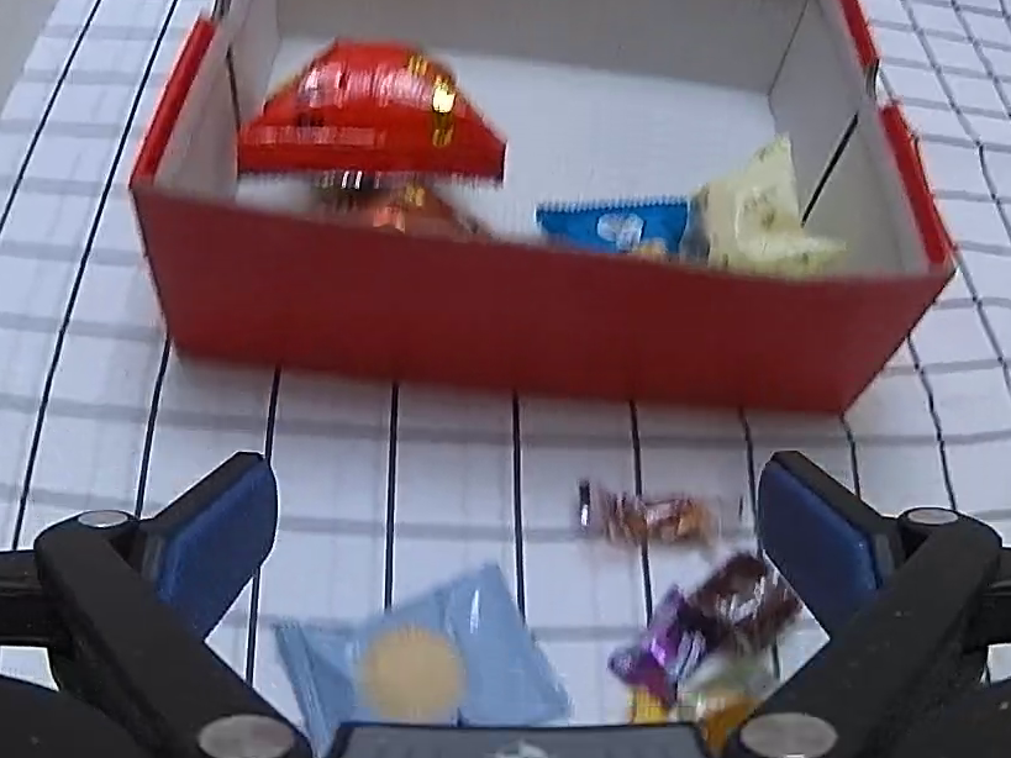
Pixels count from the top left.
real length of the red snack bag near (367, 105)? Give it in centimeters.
Along its longest axis, the red snack bag near (367, 105) measures 8.8 centimeters.
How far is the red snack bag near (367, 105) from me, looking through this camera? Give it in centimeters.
From where the picture was taken, the red snack bag near (367, 105) is about 36.8 centimeters away.
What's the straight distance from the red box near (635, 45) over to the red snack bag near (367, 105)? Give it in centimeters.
Measured point to point, the red box near (635, 45) and the red snack bag near (367, 105) are 17.9 centimeters apart.
